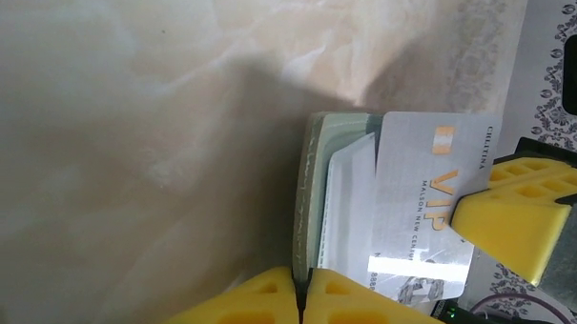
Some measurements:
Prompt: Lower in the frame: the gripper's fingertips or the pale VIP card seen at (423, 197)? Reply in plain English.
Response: The gripper's fingertips are lower in the frame.

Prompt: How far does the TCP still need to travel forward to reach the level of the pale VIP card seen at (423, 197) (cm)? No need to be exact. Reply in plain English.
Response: Looking down the gripper's axis, the fingertips are behind the pale VIP card seen at (423, 197) by 6 cm.

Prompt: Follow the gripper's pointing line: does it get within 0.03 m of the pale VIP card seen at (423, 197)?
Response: No.

